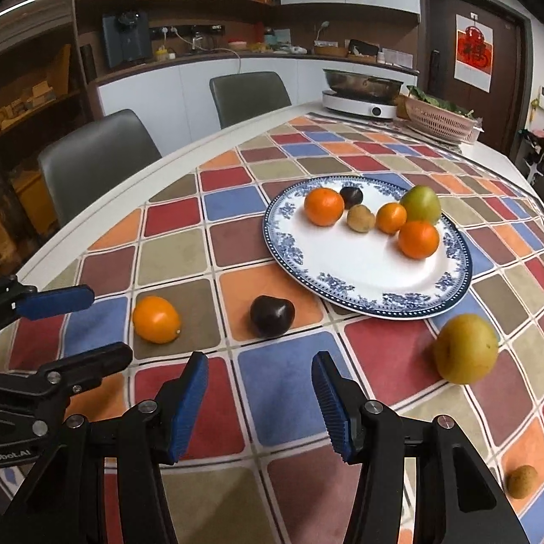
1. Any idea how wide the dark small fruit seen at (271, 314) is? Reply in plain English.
I'd estimate 1.1 inches.
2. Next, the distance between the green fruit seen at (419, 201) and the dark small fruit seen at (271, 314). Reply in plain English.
Somewhere around 7.7 inches.
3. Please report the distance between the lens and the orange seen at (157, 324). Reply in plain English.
Maybe 6.4 inches.
